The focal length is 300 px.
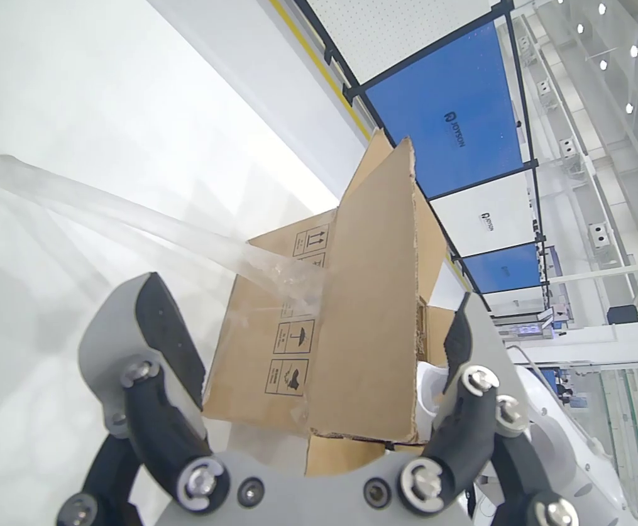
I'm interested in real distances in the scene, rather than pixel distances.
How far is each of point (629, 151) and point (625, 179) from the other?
0.562 metres

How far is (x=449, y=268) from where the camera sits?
399.7cm

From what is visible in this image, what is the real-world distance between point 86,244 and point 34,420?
0.512 feet

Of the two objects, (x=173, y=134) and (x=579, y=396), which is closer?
(x=173, y=134)

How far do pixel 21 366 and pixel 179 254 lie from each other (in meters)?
0.177

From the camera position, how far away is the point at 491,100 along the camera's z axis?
2.265 meters

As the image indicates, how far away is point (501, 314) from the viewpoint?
221.97 inches

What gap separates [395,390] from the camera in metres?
0.153

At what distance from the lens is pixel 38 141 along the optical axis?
262mm

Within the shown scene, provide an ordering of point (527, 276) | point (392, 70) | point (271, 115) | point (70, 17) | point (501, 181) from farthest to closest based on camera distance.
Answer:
point (527, 276)
point (501, 181)
point (392, 70)
point (271, 115)
point (70, 17)

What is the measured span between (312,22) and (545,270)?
417.0 centimetres

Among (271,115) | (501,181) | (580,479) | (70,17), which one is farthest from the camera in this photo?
(501,181)

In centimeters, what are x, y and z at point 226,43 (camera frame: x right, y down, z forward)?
(-44.6, -105.9, 145.7)

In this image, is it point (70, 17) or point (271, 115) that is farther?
point (271, 115)

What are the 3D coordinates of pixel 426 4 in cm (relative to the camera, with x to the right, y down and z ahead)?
(64.3, -156.5, 181.8)

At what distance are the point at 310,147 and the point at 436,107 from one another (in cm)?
118.9

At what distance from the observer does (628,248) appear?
5.569 meters

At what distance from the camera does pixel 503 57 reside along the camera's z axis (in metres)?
2.060

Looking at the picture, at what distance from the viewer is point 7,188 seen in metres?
0.237

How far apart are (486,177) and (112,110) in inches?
127.28

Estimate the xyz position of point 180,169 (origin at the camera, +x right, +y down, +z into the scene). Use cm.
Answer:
(-17.3, -11.7, 37.7)

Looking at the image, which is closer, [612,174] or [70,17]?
[70,17]

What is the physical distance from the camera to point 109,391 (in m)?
0.076
